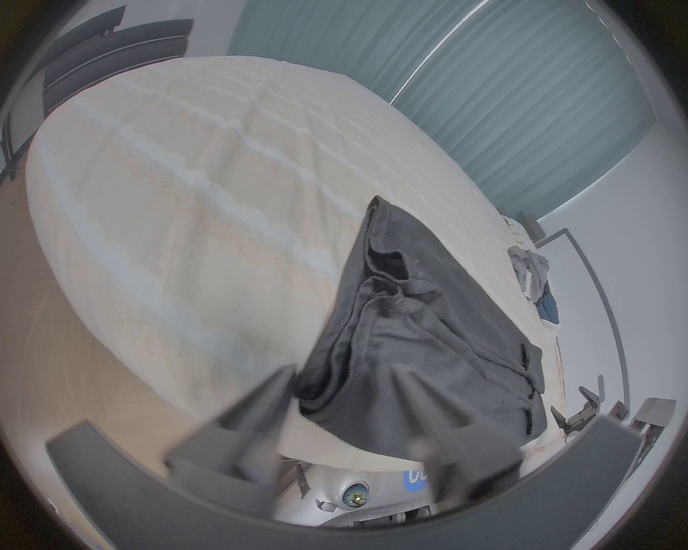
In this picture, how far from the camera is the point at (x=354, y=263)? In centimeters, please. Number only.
14.3
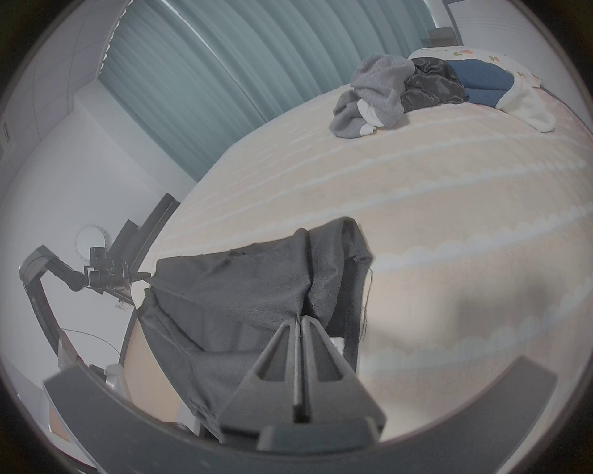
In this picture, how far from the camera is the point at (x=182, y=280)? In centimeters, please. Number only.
26.3
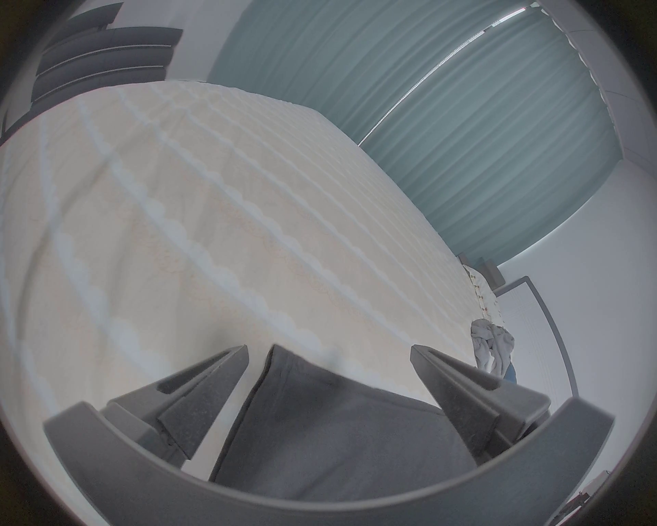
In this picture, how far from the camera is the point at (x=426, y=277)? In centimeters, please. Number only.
41.5
